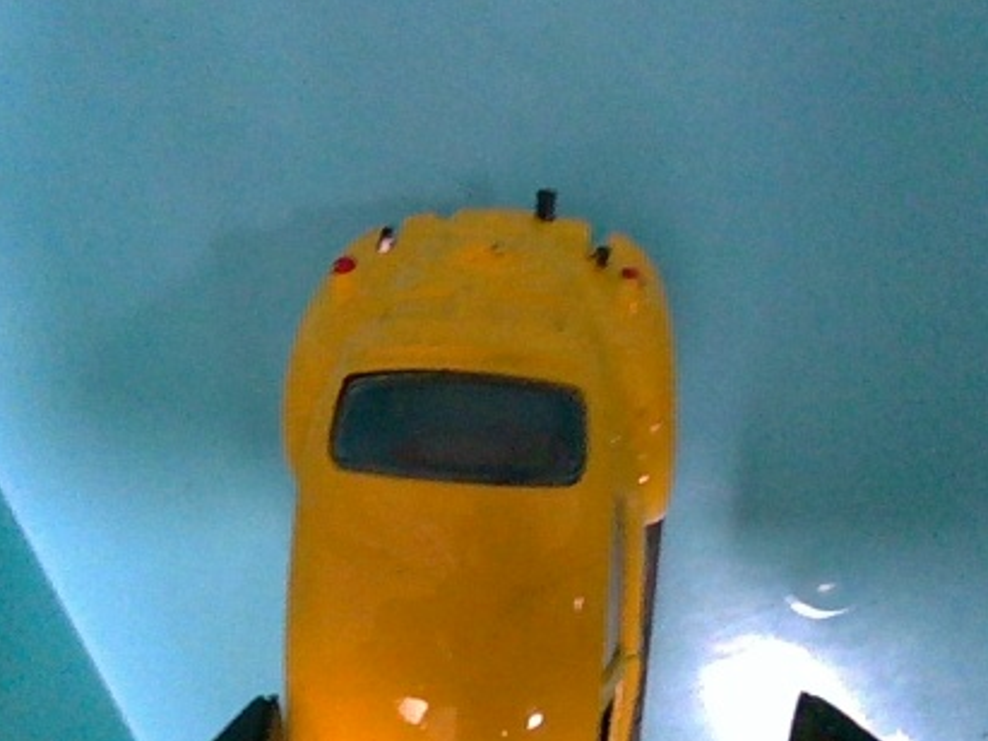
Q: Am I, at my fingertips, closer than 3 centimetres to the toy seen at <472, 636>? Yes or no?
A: Yes
